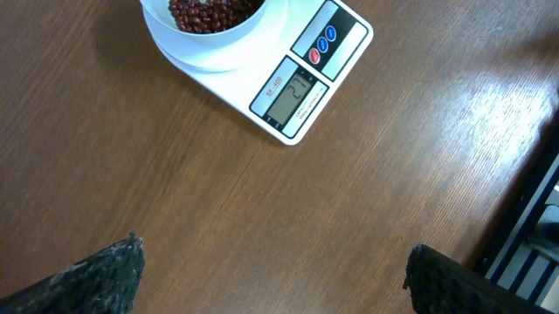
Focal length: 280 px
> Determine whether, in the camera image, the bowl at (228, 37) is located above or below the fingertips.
Above.
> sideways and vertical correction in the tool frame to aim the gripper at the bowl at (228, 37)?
Left by 45 millimeters and up by 57 millimeters.
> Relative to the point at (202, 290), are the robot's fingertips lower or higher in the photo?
Higher.
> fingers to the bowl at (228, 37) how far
211 millimeters.
